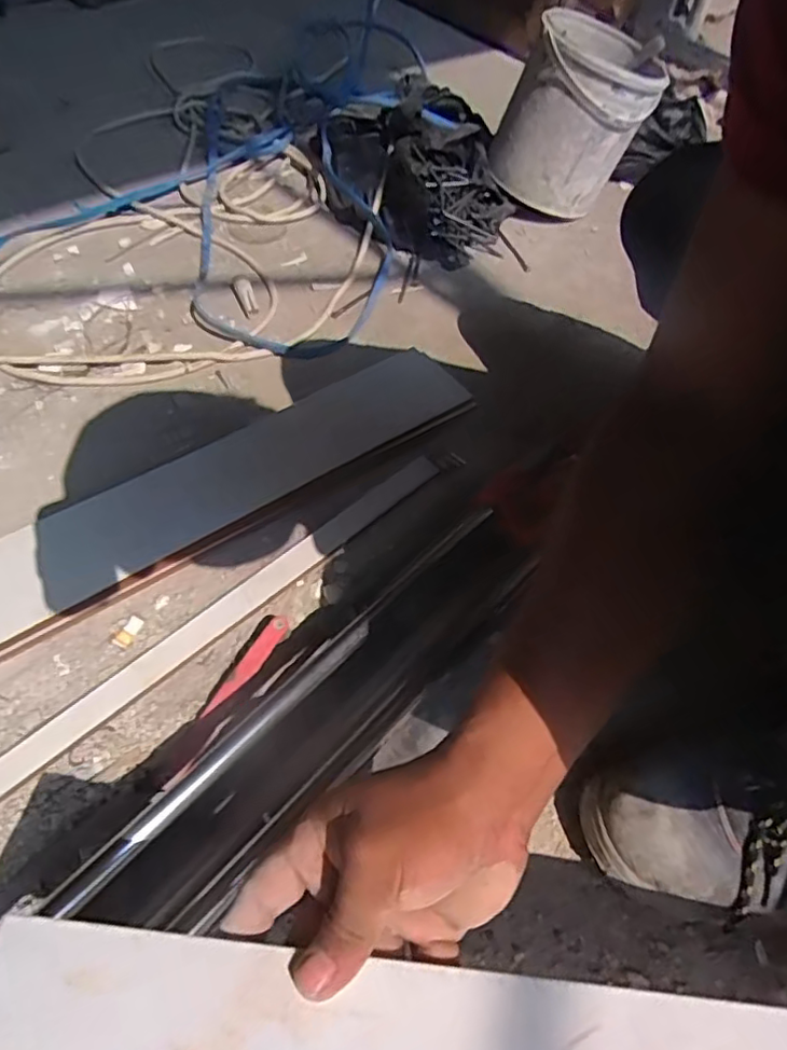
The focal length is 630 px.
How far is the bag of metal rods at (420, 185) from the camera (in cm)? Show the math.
Edge pixels: (401, 78), (492, 253)
Actual span ≈ 27.4 cm
Apparent span = sqrt((492 - 401)^2 + (253 - 78)^2) = 197 px
Depth = focal length * actual span / apparent span = 630 * 27.4 / 197 = 87.6 cm
